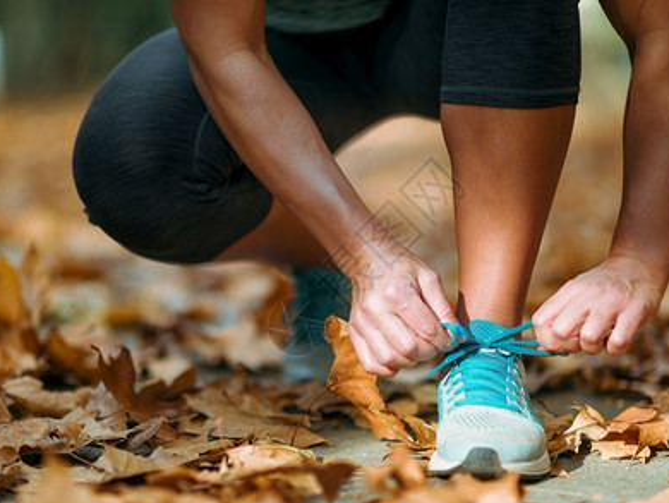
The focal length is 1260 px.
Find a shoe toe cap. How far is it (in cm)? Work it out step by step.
Pixel: (491, 435)
Opposite edges: (438, 430), (544, 440)
Size in the image = √((544 - 438)² + (440 - 430)²) = 106 px
Real size ≈ 8.6 cm
Depth = focal length × real size / size in the image = 1260 × 8.6 / 106 = 102.2 cm
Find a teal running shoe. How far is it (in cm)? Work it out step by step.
Pixel: (488, 406)
Opposite edges: (482, 320), (491, 476)
Size in the image = √((491 - 482)² + (476 - 320)²) = 156 px
Real size ≈ 13.0 cm
Depth = focal length × real size / size in the image = 1260 × 13.0 / 156 = 105.0 cm
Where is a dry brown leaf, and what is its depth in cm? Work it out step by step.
Pixel: (244, 416)
Opposite edges: (186, 395), (325, 442)
Size in the image = √((325 - 186)² + (442 - 395)²) = 147 px
Real size ≈ 14.1 cm
Depth = focal length × real size / size in the image = 1260 × 14.1 / 147 = 120.9 cm
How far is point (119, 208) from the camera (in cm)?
129.8
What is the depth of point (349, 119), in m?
1.435
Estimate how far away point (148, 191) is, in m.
1.292
